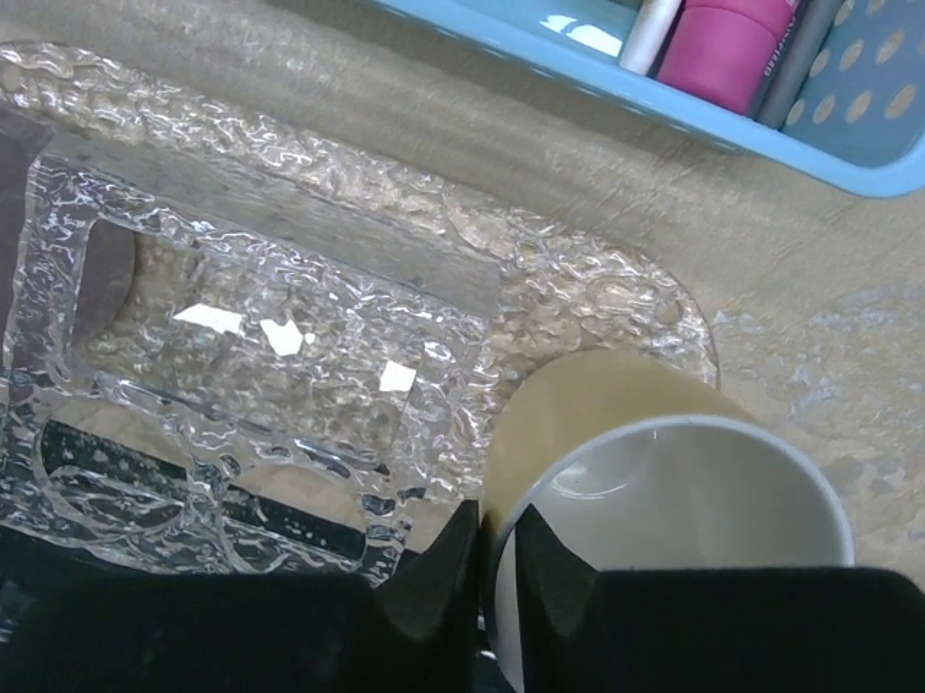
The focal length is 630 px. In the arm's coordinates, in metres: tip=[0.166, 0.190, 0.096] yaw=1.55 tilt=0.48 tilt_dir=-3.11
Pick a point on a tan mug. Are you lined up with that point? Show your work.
Tan mug: pixel (665, 487)
Where the gripper would land: (504, 391)
Error right in the image ≈ 0.046 m
Error up in the image ≈ -0.008 m
Image right, in the arm's axes = (cos(yaw), sin(yaw)) = (cos(1.55), sin(1.55)) = (0.021, 1.000)
Image up, in the arm's axes = (-sin(yaw), cos(yaw)) = (-1.000, 0.021)
Move = error right × image right + error up × image up = 0.046 × (0.021, 1.000) + (-0.008) × (-1.000, 0.021) = (0.009, 0.046) m
New position = tip + move = (0.166, 0.190) + (0.009, 0.046) = (0.175, 0.236) m
Length of the move = √(0.009² + 0.046²) = 0.047 m
Lined up (within 0.02 m)? 0.047 ≥ 0.02, so no
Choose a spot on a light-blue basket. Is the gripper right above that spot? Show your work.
Light-blue basket: pixel (917, 64)
Where the gripper would land: (504, 391)
Error right in the image ≈ 0.094 m
Error up in the image ≈ 0.100 m
Image right, in the arm's axes = (cos(yaw), sin(yaw)) = (cos(1.55), sin(1.55)) = (0.021, 1.000)
Image up, in the arm's axes = (-sin(yaw), cos(yaw)) = (-1.000, 0.021)
Move = error right × image right + error up × image up = 0.094 × (0.021, 1.000) + 0.100 × (-1.000, 0.021) = (-0.098, 0.096) m
New position = tip + move = (0.166, 0.190) + (-0.098, 0.096) = (0.068, 0.286) m
Length of the move = √((-0.098)² + 0.096²) = 0.137 m
Lined up (within 0.02 m)? 0.137 ≥ 0.02, so no
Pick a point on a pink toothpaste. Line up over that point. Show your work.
Pink toothpaste: pixel (729, 35)
Where the gripper would land: (504, 391)
Error right in the image ≈ 0.063 m
Error up in the image ≈ 0.114 m
Image right, in the arm's axes = (cos(yaw), sin(yaw)) = (cos(1.55), sin(1.55)) = (0.021, 1.000)
Image up, in the arm's axes = (-sin(yaw), cos(yaw)) = (-1.000, 0.021)
Move = error right × image right + error up × image up = 0.063 × (0.021, 1.000) + 0.114 × (-1.000, 0.021) = (-0.113, 0.065) m
New position = tip + move = (0.166, 0.190) + (-0.113, 0.065) = (0.053, 0.255) m
Length of the move = √((-0.113)² + 0.065²) = 0.130 m
Lined up before the move (within 0.02 m)? 0.130 ≥ 0.02, so no
